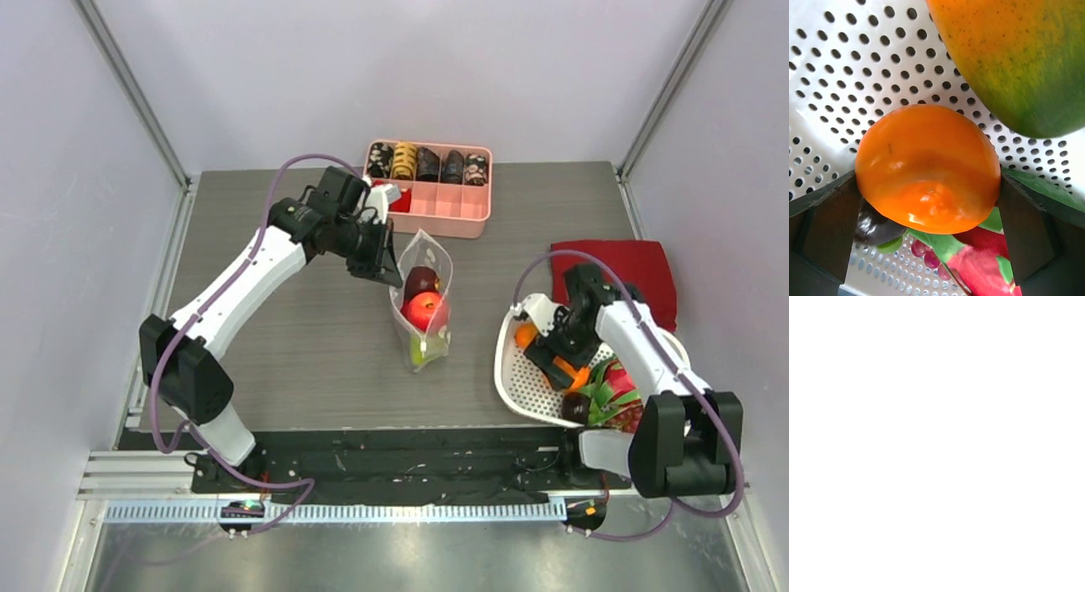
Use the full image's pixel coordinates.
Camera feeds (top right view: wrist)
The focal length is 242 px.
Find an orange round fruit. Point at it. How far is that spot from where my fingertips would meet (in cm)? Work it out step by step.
Where the fingertips would meet: pixel (930, 176), depth ≈ 14.9 cm
Orange round fruit: pixel (928, 167), depth ≈ 11.0 cm
Forward = object depth − fingertip depth = 11.0 − 14.9 = -3.9 cm
Right of the fingertips ≈ 0.0 cm
Down from the fingertips ≈ -0.9 cm
Straight-line distance = √(forward² + right² + down²) = √((-3.9)² + 0.0² + (-0.9)²) = 4.0 cm
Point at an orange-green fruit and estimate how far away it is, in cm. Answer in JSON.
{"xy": [1032, 61], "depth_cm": 8.6}
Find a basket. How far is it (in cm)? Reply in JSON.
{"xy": [799, 92], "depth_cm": 16.7}
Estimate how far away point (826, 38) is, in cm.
14.2
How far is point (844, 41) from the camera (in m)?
0.14
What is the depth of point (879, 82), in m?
0.16
